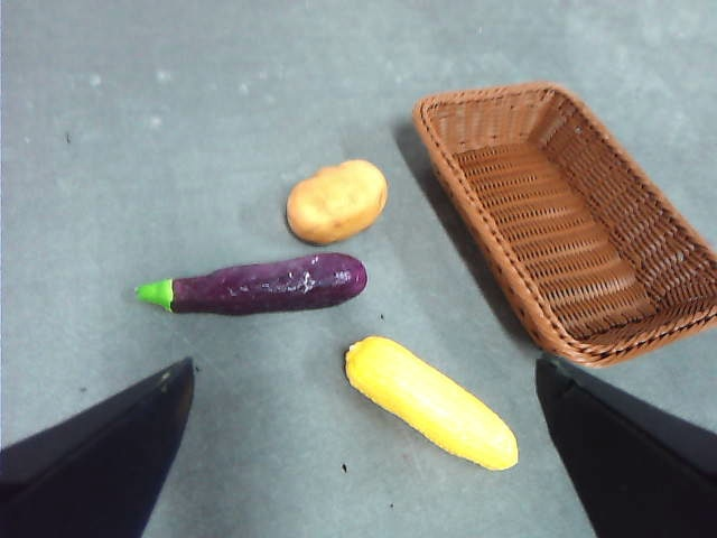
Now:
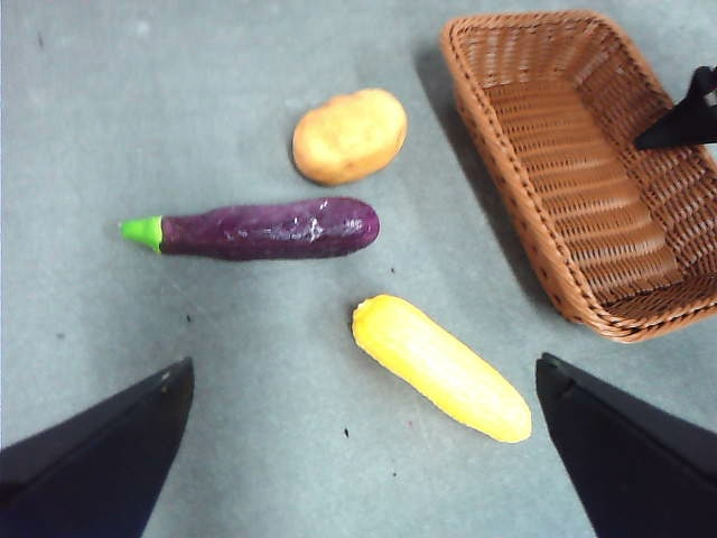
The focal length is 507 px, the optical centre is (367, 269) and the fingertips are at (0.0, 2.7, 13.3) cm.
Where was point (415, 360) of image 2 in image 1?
[404, 394]
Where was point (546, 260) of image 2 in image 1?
[519, 299]
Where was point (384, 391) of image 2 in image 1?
[379, 428]
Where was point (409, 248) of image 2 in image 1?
[396, 296]
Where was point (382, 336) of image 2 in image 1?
[372, 373]
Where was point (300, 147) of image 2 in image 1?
[293, 212]
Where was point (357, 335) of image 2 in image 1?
[350, 375]
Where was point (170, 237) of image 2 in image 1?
[180, 296]
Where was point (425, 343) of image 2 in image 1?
[411, 378]
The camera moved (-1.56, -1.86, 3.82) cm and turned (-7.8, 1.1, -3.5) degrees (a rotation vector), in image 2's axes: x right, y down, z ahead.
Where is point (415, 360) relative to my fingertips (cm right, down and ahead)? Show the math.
Match in image 1: (404, 394)
Lens distortion: small
Corrected for the turn = (404, 394) rotated by (7.8, -1.1, 3.5) degrees = (388, 324)
Shift in y = 324 − 360 = -36 px
Pixels from centre = 324 − 269 = 55 px
Depth = (focal length × move down − pixels from centre × move ahead) / shift = (507 × (-1.86) − 55 × 3.82) / (-36) = (-943.02 − 210.1) / (-36) = -1153.12 / (-36) = 32.0 cm
Right of the camera = (x − centre x) × depth / focal length = (415 − 367) × 32.0 / 507 = 3.0 cm
Down from the camera = (y − centre y) × depth / focal length = (360 − 269) × 32.0 / 507 = 5.7 cm
Offset = (right, down, depth) − fingertips = (3.0, 5.7, 32.0) − (0.0, 2.7, 13.3) = (3.0, 3.0, 18.7) cm
Between the fingers? no
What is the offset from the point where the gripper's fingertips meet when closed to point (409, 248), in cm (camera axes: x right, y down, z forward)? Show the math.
Match in image 1: (396, 296)
Lens distortion: small
Corrected for the turn = (396, 296) rotated by (7.8, -1.1, 3.5) degrees = (387, 228)
Shift in x = 387 − 409 = -22 px
Pixels from centre = 387 − 367 = 20 px
Depth = (focal length × move right − pixels from centre × move ahead) / shift = (507 × (-1.56) − 20 × 3.82) / (-22) = (-790.92 − 76.4) / (-22) = -867.32 / (-22) = 39.4 cm
Right of the camera = (x − centre x) × depth / focal length = (409 − 367) × 39.4 / 507 = 3.3 cm
Down from the camera = (y − centre y) × depth / focal length = (248 − 269) × 39.4 / 507 = -1.6 cm
Offset = (right, down, depth) − fingertips = (3.3, -1.6, 39.4) − (0.0, 2.7, 13.3) = (3.3, -4.3, 26.1) cm
Between the fingers? no
